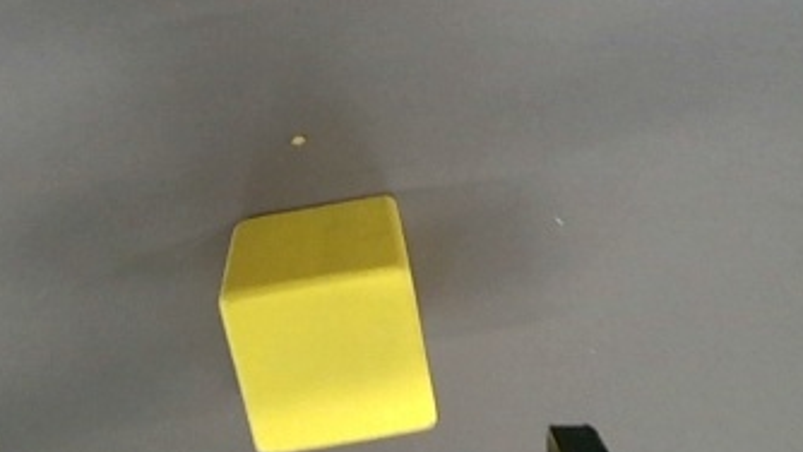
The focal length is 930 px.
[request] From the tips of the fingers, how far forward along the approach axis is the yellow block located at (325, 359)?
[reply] Approx. 7.2cm.
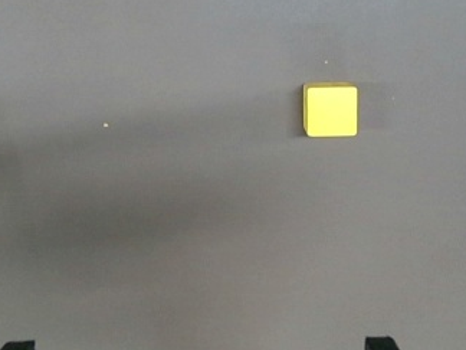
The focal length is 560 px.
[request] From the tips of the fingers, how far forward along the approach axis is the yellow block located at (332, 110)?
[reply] Approx. 39.1cm.
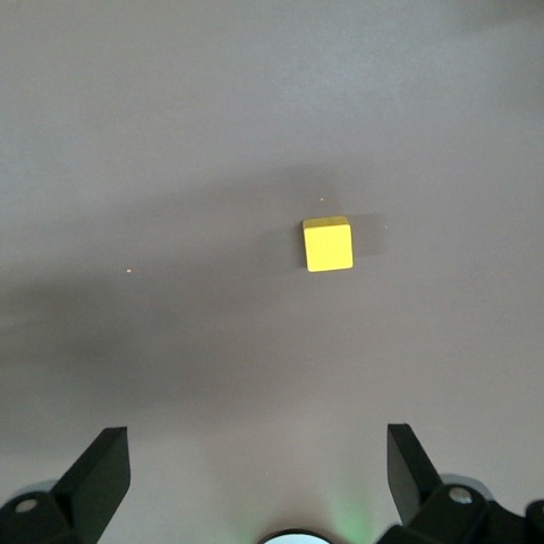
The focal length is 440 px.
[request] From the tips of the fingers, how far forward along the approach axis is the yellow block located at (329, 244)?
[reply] Approx. 31.1cm.
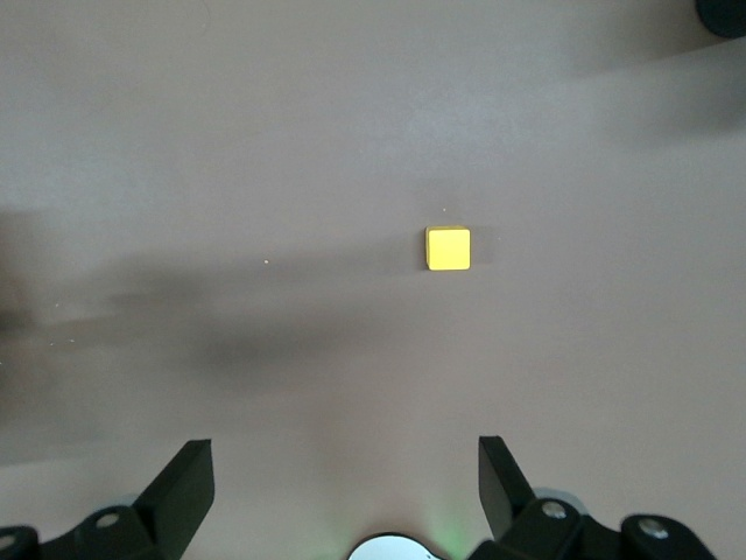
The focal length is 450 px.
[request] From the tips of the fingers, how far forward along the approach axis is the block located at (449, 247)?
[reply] Approx. 39.1cm.
